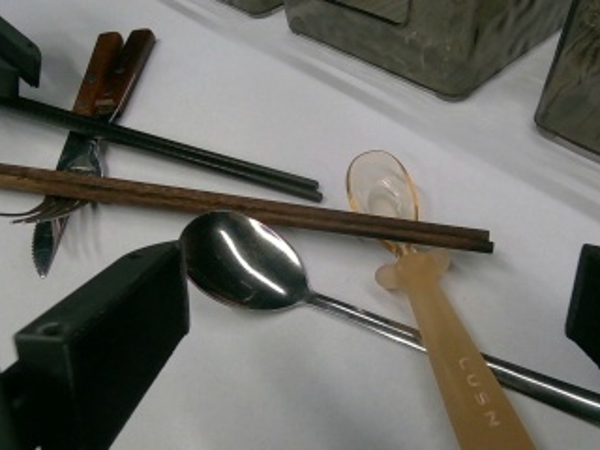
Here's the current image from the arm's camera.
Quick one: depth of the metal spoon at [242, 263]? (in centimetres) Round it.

15cm

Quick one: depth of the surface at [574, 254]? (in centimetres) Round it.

14cm

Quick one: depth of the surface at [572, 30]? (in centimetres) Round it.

15cm

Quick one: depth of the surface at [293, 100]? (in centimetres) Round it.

23cm

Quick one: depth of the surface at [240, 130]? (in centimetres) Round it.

23cm

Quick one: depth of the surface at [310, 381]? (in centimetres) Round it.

13cm

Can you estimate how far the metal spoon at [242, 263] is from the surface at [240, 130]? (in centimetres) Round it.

10cm

